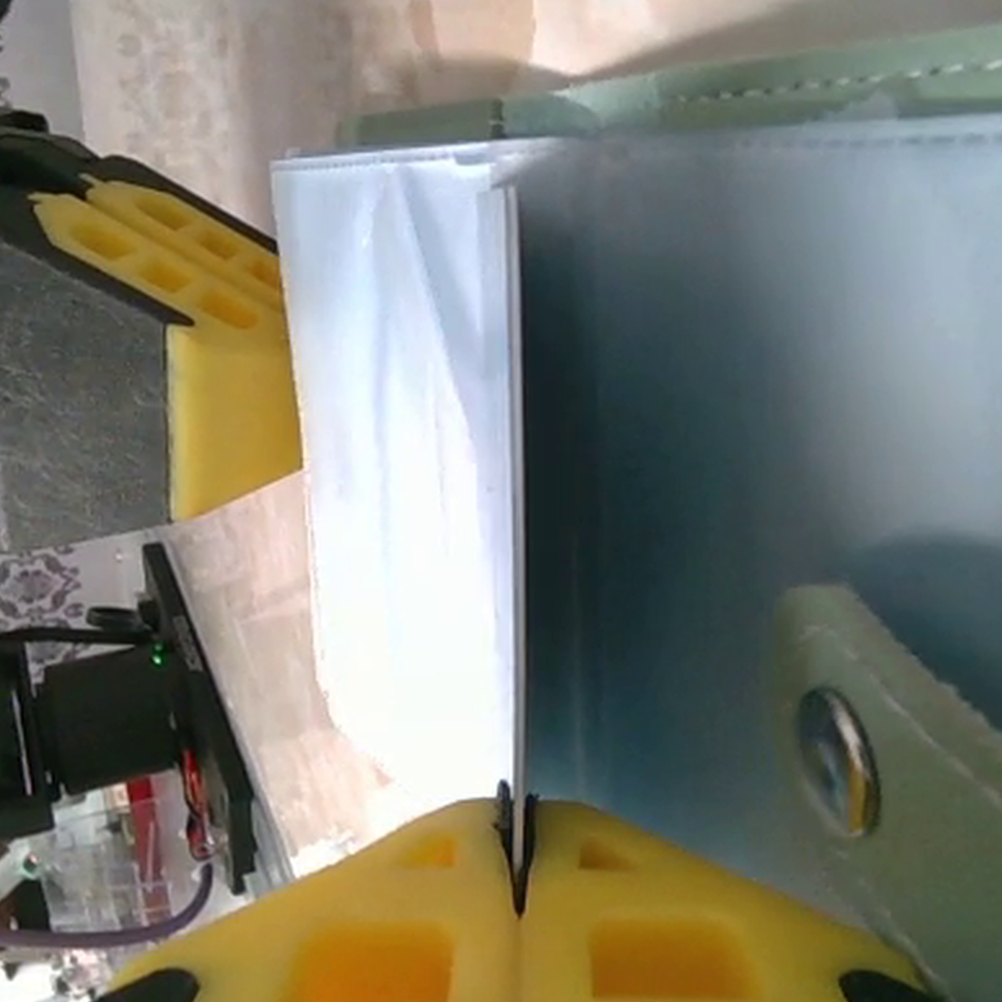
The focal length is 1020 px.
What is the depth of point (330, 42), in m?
0.19
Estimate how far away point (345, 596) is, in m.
0.16
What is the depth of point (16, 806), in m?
0.44
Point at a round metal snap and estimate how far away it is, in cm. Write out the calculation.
Location: (837, 759)
Edge pixels: (818, 688), (855, 834)
Size in pixels = sqrt((855 - 818)^2 + (834 - 688)^2) = 151 px
True size: about 1.1 cm
Depth = focal length * true size / size in pixels = 1020 * 1.1 / 151 = 7.4 cm
